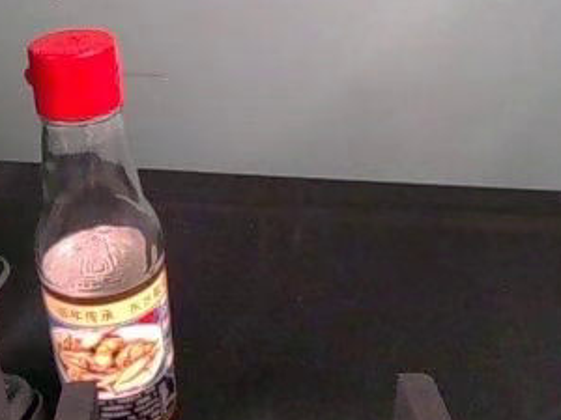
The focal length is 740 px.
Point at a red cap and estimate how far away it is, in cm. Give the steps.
Location: (75, 77)
Endpoints: (29, 80), (120, 70)
Apparent size = √((120 − 29)² + (80 − 70)²) = 92 px
Actual size ≈ 3.3 cm
Depth = focal length × actual size / apparent size = 740 × 3.3 / 92 = 26.5 cm
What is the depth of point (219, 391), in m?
0.344
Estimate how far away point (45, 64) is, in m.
0.254
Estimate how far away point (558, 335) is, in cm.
36.3
